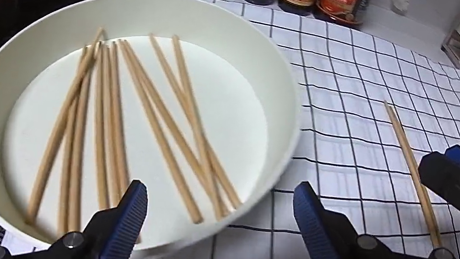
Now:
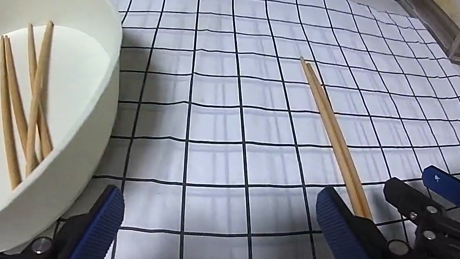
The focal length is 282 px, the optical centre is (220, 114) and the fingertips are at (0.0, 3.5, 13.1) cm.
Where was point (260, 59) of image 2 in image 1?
[356, 99]
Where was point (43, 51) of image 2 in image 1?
[179, 64]
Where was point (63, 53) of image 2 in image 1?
[199, 70]
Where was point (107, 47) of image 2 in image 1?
[249, 74]
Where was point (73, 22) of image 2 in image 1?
[204, 42]
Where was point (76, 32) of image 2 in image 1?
[205, 52]
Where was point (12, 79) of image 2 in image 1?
[149, 86]
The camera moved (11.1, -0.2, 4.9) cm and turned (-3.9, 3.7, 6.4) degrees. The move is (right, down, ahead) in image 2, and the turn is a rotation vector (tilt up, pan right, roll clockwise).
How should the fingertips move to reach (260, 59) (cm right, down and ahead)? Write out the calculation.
Same point in image 1: (356, 99)
Lens distortion: too large to triangulate
Depth by eye ≈ 30.7 cm
Right of the camera ≈ 4.4 cm
Down from the camera ≈ -6.2 cm
Offset = (right, down, depth) − fingertips = (4.4, -6.2, 30.7) − (0.0, 3.5, 13.1) = (4.4, -9.7, 17.6) cm
If I closed now, would that point be between the fingertips? no
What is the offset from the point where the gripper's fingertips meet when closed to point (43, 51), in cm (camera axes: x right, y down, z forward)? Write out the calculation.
Same point in image 1: (179, 64)
Lens distortion: too large to triangulate
Depth by eye ≈ 24.3 cm
Right of the camera ≈ -18.3 cm
Down from the camera ≈ -6.5 cm
Offset = (right, down, depth) − fingertips = (-18.3, -6.5, 24.3) − (0.0, 3.5, 13.1) = (-18.3, -10.0, 11.2) cm
If I closed now, would that point be between the fingertips? no
